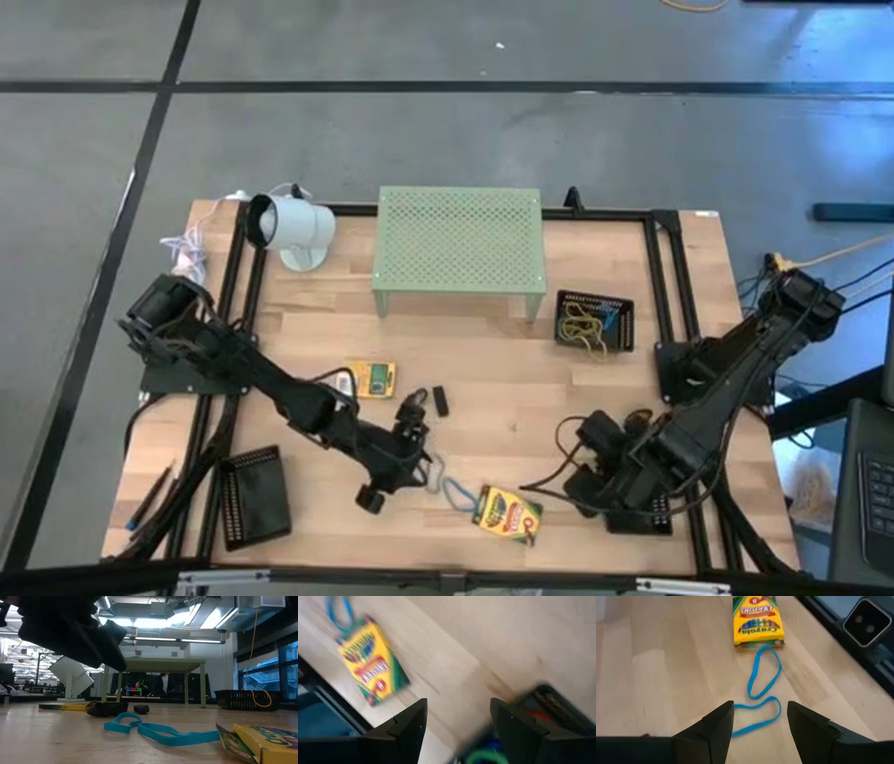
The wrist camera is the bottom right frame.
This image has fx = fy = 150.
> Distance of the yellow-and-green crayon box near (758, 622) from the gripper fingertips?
Roughly 16 cm
